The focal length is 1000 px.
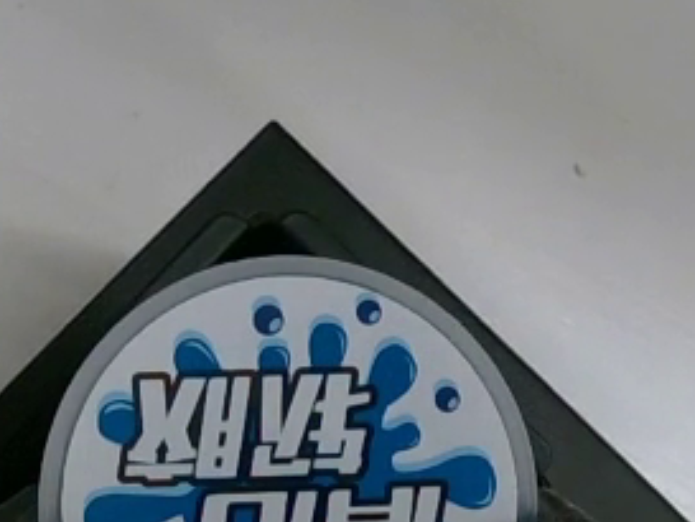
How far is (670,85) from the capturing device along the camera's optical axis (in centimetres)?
37.1

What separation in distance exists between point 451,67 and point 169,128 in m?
0.099

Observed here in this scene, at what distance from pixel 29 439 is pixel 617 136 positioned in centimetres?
25.6

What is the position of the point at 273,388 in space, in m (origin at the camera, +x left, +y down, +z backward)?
(0.009, 0.016, -0.127)

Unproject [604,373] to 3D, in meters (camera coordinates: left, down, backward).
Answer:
(-0.087, 0.038, -0.338)

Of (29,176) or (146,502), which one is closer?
(146,502)

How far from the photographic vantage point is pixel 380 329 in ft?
0.425

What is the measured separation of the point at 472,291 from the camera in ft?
1.091

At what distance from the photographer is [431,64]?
1.143 ft

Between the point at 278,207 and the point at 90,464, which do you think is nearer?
the point at 90,464

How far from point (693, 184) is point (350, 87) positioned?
0.423 ft

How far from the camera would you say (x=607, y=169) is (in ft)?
1.168

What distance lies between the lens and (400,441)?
0.413ft

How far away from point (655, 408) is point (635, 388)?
0.010 m

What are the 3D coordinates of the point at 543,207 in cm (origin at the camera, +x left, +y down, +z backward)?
(-6.7, -1.7, -34.7)

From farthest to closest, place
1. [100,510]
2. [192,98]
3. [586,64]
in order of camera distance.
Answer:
[586,64], [192,98], [100,510]

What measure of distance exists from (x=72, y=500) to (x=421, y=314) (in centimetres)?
5.0

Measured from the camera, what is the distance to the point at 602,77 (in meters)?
0.364

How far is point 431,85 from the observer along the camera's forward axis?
13.64 inches

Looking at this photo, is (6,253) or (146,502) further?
(6,253)

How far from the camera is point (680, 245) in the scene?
1.170ft

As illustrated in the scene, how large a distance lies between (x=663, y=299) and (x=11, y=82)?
22.6 cm

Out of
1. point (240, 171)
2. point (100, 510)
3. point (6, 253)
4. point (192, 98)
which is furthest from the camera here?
point (192, 98)
